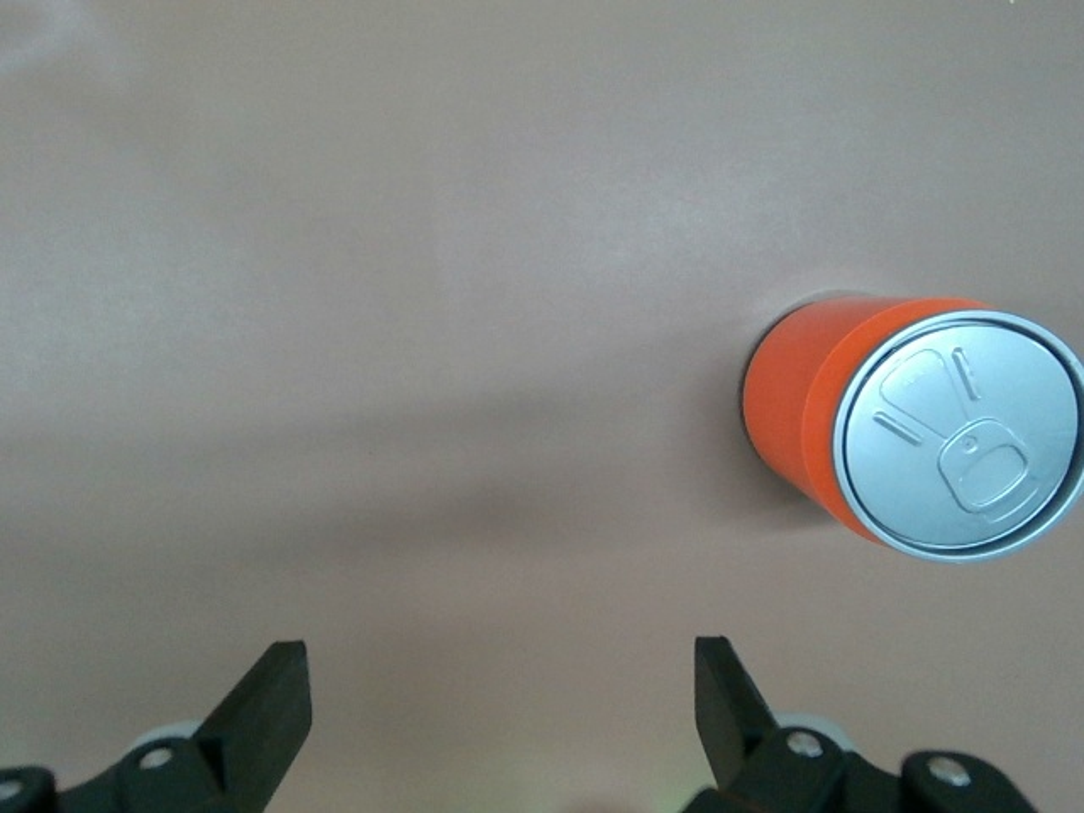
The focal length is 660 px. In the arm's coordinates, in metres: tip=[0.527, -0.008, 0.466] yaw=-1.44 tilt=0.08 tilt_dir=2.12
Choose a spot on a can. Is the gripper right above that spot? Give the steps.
Can: at (923, 415)
Spot straight below the gripper: (566, 398)
Offset right in the picture ~ 0.235 m
Offset up in the picture ~ 0.013 m (measured in the arm's xy plane; from this camera angle, the point appears below the landing spot)
Picture right, in the arm's axes = (cos(yaw), sin(yaw)) = (cos(-1.44), sin(-1.44)) = (0.130, -0.991)
Picture up, in the arm's axes = (-sin(yaw), cos(yaw)) = (0.991, 0.130)
Move = offset right * picture right + offset up * picture up = 0.235 * (0.130, -0.991) + 0.013 * (0.991, 0.130) = (0.043, -0.231) m
New position = tip + move = (0.527, -0.008) + (0.043, -0.231) = (0.570, -0.239) m
Distance to move = sqrt(0.043**2 + (-0.231)**2) = 0.235 m
Lined up (within 0.02 m)? 0.235 >= 0.02, so no
